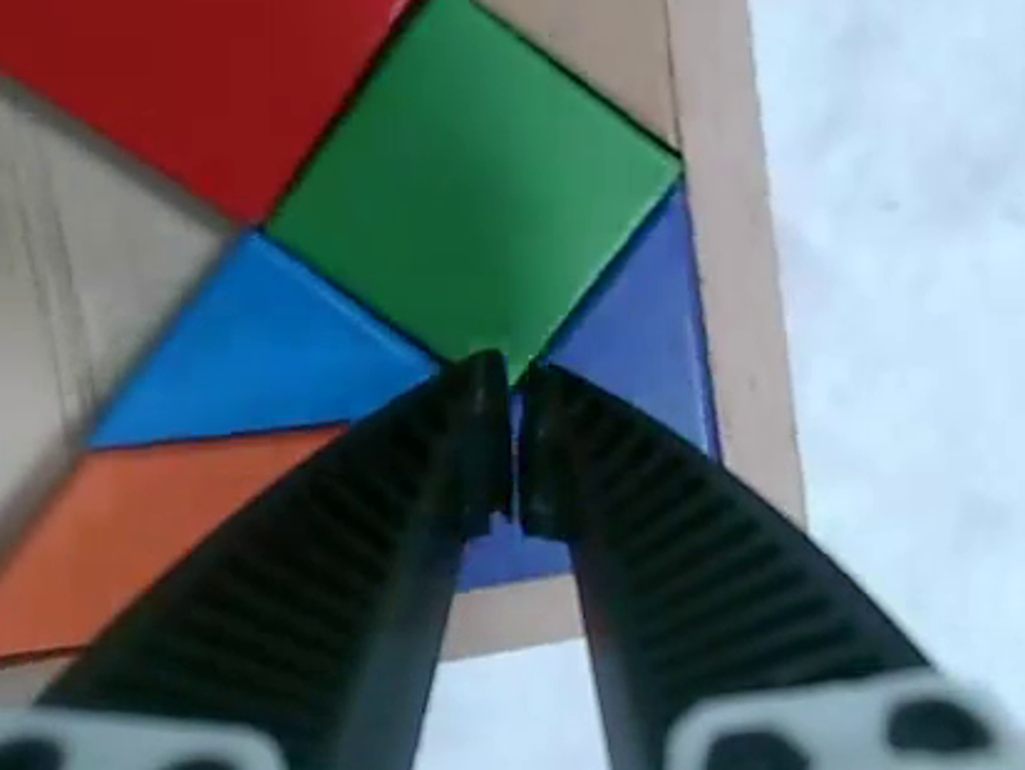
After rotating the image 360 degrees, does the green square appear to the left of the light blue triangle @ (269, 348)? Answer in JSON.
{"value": "no"}
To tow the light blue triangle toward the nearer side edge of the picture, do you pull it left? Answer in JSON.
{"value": "yes"}
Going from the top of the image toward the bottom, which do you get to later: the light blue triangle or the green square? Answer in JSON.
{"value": "the light blue triangle"}
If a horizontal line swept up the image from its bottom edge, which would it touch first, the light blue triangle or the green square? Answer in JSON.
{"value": "the light blue triangle"}
